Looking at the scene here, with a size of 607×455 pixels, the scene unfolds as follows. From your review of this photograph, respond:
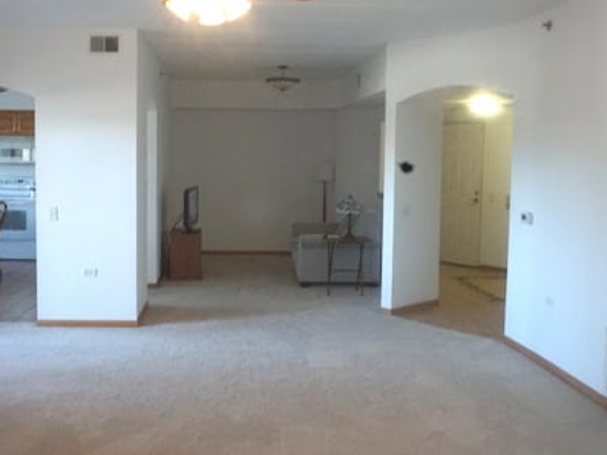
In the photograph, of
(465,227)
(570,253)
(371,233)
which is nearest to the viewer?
(570,253)

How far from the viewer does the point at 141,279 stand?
5934 mm

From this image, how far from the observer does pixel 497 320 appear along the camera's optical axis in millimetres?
6229

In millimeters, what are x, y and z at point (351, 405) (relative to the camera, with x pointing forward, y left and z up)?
(4031, -304, -1147)

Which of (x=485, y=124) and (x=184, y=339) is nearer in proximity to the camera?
(x=184, y=339)

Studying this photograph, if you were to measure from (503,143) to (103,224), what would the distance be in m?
5.86

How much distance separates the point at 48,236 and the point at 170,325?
140 cm

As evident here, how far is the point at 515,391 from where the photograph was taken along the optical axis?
440 cm

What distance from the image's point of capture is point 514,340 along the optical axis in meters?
5.38

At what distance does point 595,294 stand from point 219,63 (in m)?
5.11

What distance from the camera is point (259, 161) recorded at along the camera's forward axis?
10.1m

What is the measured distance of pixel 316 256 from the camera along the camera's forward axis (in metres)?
7.44

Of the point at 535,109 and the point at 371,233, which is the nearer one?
the point at 535,109

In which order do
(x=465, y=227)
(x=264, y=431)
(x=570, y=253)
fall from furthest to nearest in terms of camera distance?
1. (x=465, y=227)
2. (x=570, y=253)
3. (x=264, y=431)

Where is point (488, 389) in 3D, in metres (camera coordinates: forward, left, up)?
(4.39, -1.27, -1.12)

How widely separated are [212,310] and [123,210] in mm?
1463

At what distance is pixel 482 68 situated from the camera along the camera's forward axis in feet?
17.9

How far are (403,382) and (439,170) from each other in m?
2.88

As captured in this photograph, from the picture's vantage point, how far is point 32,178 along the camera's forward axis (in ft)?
28.8

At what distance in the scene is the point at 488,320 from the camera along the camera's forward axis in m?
6.22

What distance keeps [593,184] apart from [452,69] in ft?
6.06

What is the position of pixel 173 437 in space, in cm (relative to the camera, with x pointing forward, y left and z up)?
(346, 74, -119)

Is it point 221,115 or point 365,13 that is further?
point 221,115
